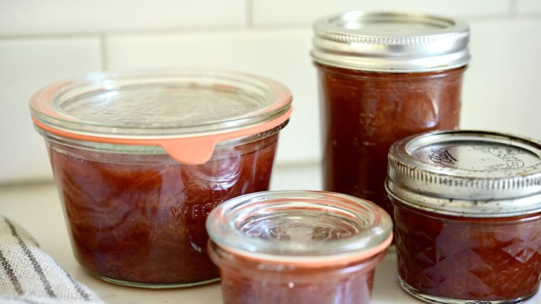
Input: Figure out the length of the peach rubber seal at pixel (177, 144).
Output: I'd say 10.0 cm.
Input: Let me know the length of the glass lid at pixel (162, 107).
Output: Roughly 11.4 cm.
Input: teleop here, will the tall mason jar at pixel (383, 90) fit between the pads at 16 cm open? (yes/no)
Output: yes
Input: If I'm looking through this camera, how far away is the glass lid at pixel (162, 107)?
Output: Roughly 51.9 cm.
